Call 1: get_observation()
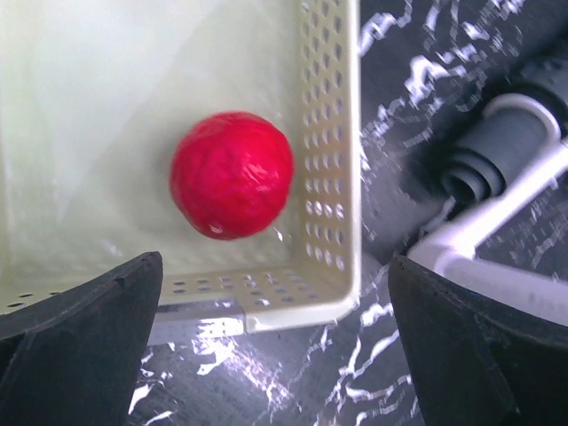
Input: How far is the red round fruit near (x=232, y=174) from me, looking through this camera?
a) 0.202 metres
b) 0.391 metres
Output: a
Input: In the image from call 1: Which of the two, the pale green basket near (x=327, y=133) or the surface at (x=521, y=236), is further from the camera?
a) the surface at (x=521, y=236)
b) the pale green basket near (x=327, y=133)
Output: a
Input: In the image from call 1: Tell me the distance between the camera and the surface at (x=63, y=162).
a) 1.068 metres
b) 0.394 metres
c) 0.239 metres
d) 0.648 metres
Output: c
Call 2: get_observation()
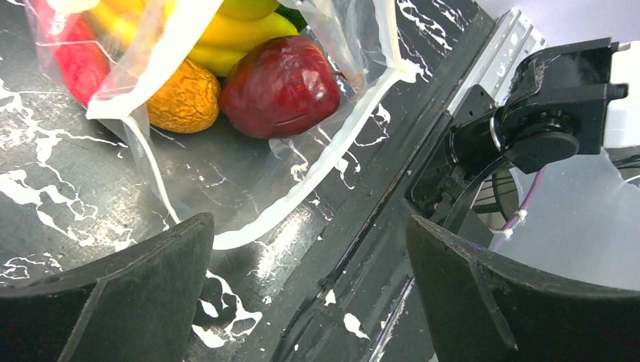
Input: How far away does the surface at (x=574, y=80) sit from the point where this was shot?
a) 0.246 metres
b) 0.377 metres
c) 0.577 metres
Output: a
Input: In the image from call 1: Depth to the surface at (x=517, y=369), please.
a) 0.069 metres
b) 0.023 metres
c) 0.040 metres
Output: a
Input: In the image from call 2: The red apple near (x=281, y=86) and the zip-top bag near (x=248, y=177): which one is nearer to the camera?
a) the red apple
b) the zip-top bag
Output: a
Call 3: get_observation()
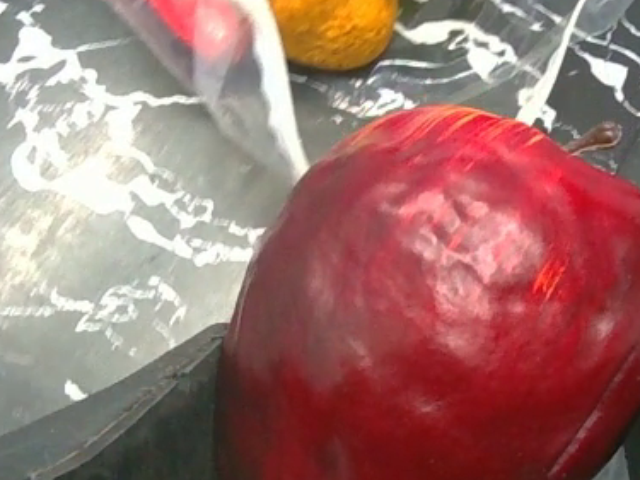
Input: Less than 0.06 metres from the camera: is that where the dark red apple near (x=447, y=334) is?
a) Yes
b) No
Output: b
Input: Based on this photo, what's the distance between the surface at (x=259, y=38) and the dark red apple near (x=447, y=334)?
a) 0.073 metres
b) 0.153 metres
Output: b
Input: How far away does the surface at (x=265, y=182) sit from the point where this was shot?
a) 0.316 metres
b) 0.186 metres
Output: a
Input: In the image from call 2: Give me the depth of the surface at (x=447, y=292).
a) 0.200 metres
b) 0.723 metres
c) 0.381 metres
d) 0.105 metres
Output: d
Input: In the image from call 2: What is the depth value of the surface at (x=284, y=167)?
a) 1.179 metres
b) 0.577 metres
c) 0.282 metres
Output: c
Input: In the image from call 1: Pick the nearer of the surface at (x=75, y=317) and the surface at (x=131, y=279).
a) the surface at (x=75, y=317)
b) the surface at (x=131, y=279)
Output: a
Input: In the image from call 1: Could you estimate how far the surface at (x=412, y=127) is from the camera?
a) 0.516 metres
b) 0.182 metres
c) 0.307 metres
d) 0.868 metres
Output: c
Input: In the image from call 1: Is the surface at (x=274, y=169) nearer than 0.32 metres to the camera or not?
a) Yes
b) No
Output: a
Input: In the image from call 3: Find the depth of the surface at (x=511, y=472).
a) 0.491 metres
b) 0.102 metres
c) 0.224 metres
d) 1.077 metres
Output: b
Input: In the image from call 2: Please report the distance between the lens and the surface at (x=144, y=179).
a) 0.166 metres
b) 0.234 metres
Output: b
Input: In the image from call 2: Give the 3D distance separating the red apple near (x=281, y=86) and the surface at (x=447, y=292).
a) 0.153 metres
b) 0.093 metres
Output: a
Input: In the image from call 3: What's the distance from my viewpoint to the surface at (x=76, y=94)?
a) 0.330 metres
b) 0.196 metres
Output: a
